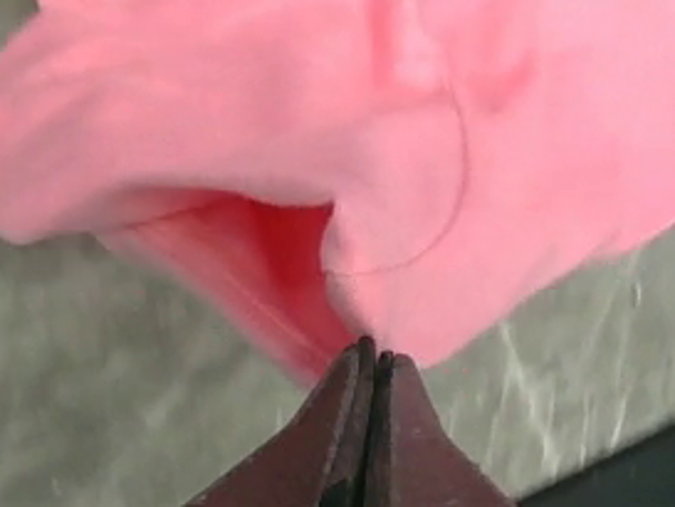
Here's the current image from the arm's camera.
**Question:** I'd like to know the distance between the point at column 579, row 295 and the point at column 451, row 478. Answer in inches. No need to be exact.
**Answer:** About 15 in

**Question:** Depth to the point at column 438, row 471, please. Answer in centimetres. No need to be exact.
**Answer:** About 9 cm

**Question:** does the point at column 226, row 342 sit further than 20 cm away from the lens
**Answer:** Yes

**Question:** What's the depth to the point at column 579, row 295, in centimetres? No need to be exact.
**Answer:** About 47 cm

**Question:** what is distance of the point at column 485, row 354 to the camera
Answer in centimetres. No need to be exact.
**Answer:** About 44 cm

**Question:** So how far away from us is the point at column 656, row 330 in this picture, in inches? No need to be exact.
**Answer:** About 20 in

